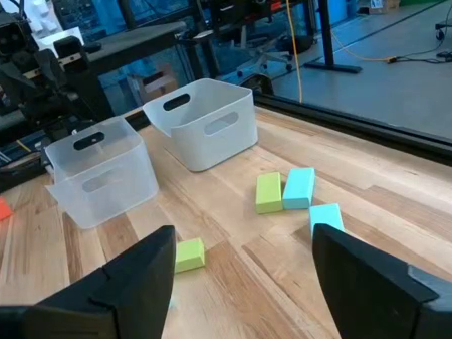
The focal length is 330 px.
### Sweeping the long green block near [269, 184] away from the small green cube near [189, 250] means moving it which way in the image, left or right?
right

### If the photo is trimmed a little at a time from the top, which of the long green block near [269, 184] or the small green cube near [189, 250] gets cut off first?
the long green block

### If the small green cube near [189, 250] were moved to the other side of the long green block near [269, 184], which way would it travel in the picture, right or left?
right

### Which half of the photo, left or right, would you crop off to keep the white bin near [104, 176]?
right

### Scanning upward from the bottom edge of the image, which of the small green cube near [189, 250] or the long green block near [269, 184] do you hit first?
the small green cube

